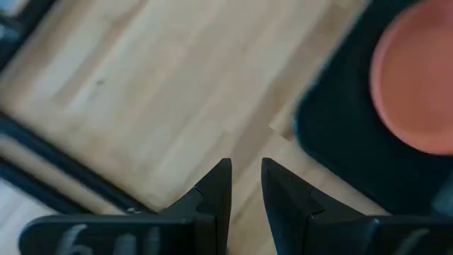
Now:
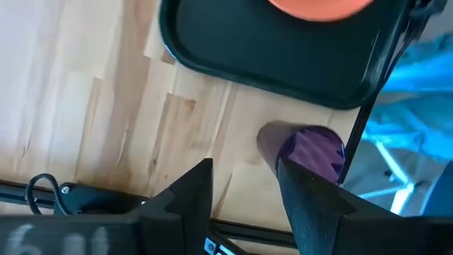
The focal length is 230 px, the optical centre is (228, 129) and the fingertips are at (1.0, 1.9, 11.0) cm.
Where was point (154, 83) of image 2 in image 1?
[268, 149]
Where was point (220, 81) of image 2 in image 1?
[319, 166]
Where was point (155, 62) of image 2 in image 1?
[276, 135]
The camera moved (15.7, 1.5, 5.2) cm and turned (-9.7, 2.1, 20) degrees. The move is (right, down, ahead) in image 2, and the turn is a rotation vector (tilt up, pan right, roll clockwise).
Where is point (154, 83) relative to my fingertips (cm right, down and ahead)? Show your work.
Same point in image 1: (268, 149)
Lens distortion: small
Without the rotation = (268, 149) rotated by (9.7, -2.1, -20) degrees = (257, 97)
Parallax in x = 257 - 154 = 103 px
Pixels from centre = 257 - 228 = 29 px
Depth = (focal length * move right - pixels from centre * move ahead) / parallax = (230 * 15.7 - 29 * 5.2) / 103 = (3611 - 150.8) / 103 = 3460.2 / 103 = 33.6 cm
Right of the camera = (x - centre x) * depth / focal length = (154 - 228) * 33.6 / 230 = -10.8 cm
Down from the camera = (y - centre y) * depth / focal length = (83 - 129) * 33.6 / 230 = -6.7 cm
Offset = (right, down, depth) - fingertips = (-10.8, -6.7, 33.6) - (1.0, 1.9, 11.0) = (-11.8, -8.6, 22.6) cm
Between the fingers? no
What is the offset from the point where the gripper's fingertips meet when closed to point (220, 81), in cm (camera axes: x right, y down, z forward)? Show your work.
Same point in image 1: (319, 166)
Lens distortion: small
Without the rotation = (319, 166) rotated by (9.7, -2.1, -20) degrees = (310, 96)
Parallax in x = 310 - 220 = 90 px
Pixels from centre = 310 - 228 = 82 px
Depth = (focal length * move right - pixels from centre * move ahead) / parallax = (230 * 15.7 - 82 * 5.2) / 90 = (3611 - 426.4) / 90 = 3184.6 / 90 = 35.4 cm
Right of the camera = (x - centre x) * depth / focal length = (220 - 228) * 35.4 / 230 = -1.2 cm
Down from the camera = (y - centre y) * depth / focal length = (81 - 129) * 35.4 / 230 = -7.4 cm
Offset = (right, down, depth) - fingertips = (-1.2, -7.4, 35.4) - (1.0, 1.9, 11.0) = (-2.2, -9.3, 24.4) cm
Between the fingers? no
